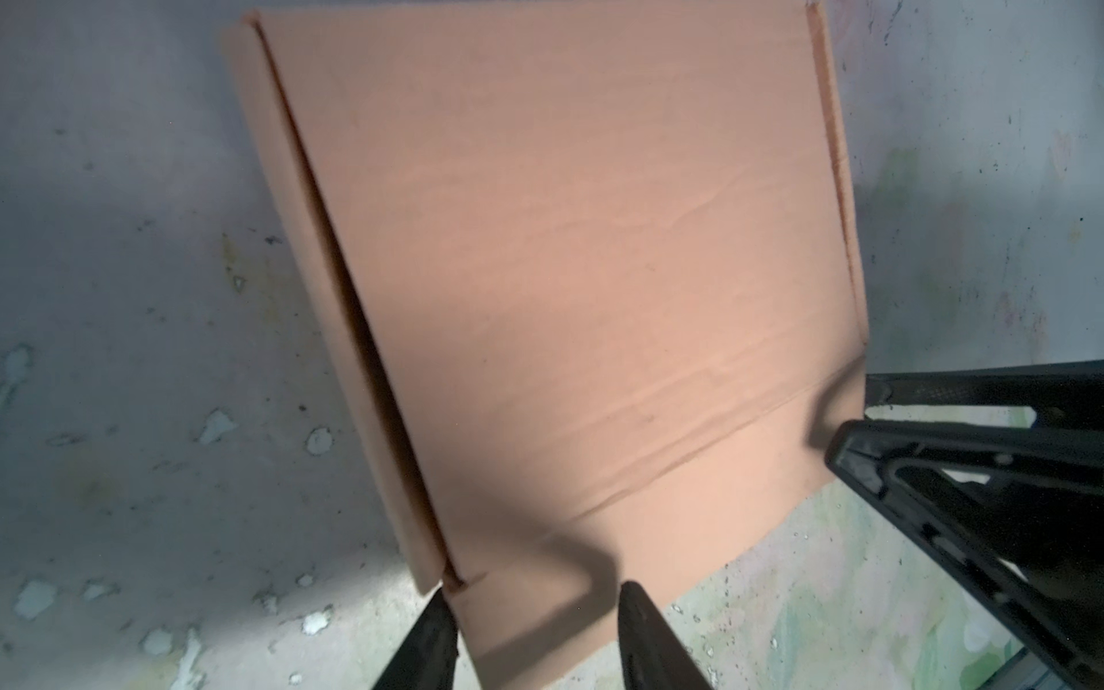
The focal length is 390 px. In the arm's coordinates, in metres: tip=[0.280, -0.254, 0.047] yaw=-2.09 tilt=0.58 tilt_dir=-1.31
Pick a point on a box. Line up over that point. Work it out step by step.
Box: at (561, 183)
Going straight down, the gripper lands at: (533, 601)
Offset right in the picture ≈ 0.003 m
Offset up in the picture ≈ 0.091 m
Picture right, in the arm's axes = (cos(yaw), sin(yaw)) = (cos(-2.09), sin(-2.09)) = (-0.496, -0.868)
Picture up, in the arm's axes = (-sin(yaw), cos(yaw)) = (0.868, -0.496)
Move = offset right × picture right + offset up × picture up = 0.003 × (-0.496, -0.868) + 0.091 × (0.868, -0.496) = (0.077, -0.048) m
Target = tip + move = (0.280, -0.254) + (0.077, -0.048) = (0.357, -0.302) m
Distance to move = √(0.077² + (-0.048)²) = 0.091 m
Lined up already (within 0.02 m)? 0.091 ≥ 0.02, so no
